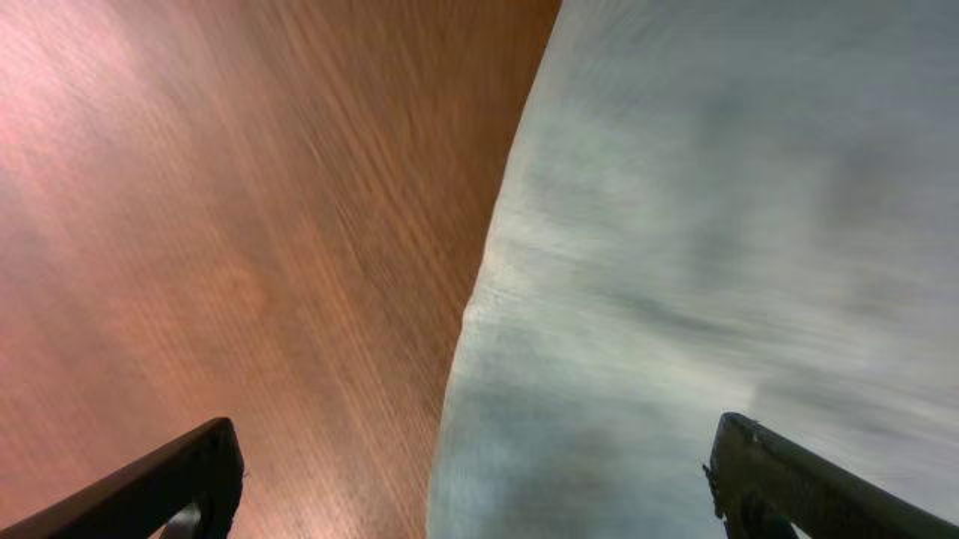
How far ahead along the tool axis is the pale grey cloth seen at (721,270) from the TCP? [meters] ~0.041 meters
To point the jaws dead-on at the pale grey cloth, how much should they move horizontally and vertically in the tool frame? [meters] 0.062 meters right, then 0.018 meters up
